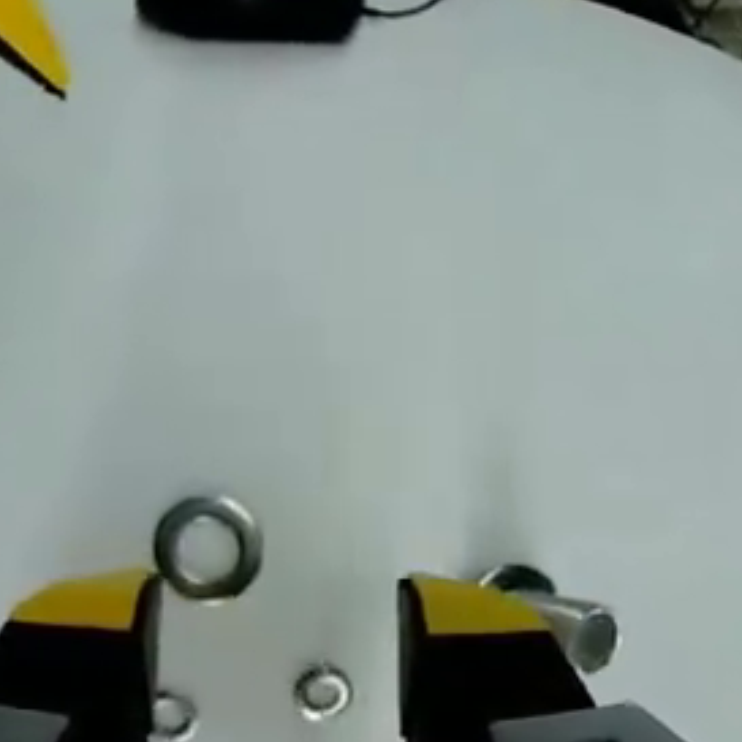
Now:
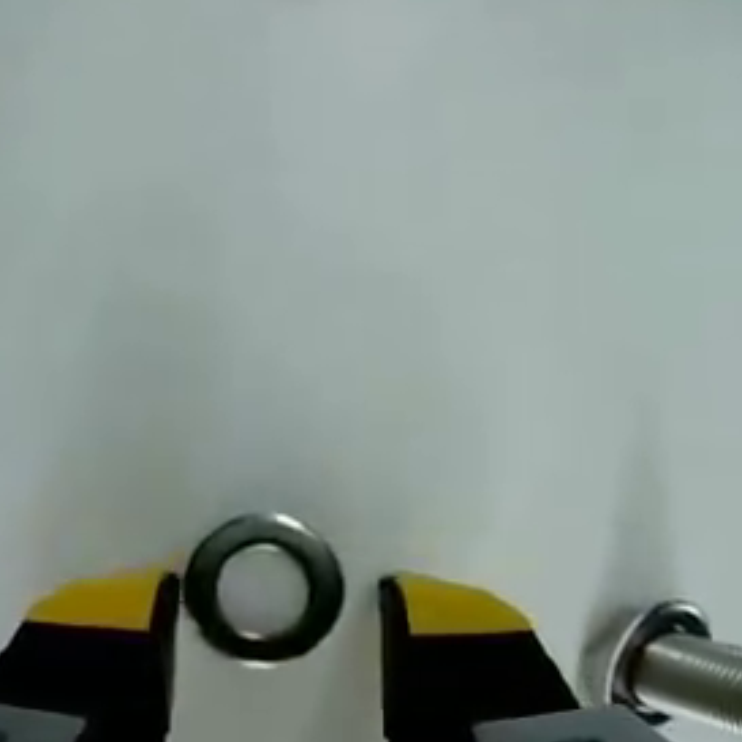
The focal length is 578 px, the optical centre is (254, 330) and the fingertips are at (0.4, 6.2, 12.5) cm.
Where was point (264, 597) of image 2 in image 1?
[206, 555]
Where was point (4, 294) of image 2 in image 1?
[20, 348]
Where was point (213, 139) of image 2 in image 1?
[170, 226]
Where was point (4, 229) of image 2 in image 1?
[17, 299]
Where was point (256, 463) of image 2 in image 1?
[202, 462]
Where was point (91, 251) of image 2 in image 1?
[82, 314]
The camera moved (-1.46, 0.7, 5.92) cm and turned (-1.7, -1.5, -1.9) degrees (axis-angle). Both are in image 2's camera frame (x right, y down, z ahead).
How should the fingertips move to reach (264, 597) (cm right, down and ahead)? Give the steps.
In image 1: (206, 555)
Lens distortion: noticeable, but triangulation still works here
Corrected for the turn = (206, 555) rotated by (1.7, 1.5, 1.9) degrees = (215, 534)
Parallax in y = 534 - 597 = -63 px
Pixels from centre = 534 - 330 = 204 px
Depth = (focal length * move down - pixels from centre * move ahead) / parallax = (578 * 0.7 - 204 * 5.92) / (-63) = (404.6 - 1207.68) / (-63) = -803.08 / (-63) = 12.7 cm
Right of the camera: about 0.2 cm
Down from the camera: about 6.3 cm
Offset = (right, down, depth) - fingertips = (0.2, 6.3, 12.7) - (0.4, 6.2, 12.5) = (-0.2, 0.1, 0.2) cm
Between the fingers? yes
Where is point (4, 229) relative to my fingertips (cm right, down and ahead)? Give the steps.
In image 1: (17, 299)
Lens distortion: too large to triangulate
Estimated depth: about 15.2 cm
Right of the camera: about -7.1 cm
Down from the camera: about -2.9 cm
Offset = (right, down, depth) - fingertips = (-7.1, -2.9, 15.2) - (0.4, 6.2, 12.5) = (-7.5, -9.1, 2.7) cm
Between the fingers? no
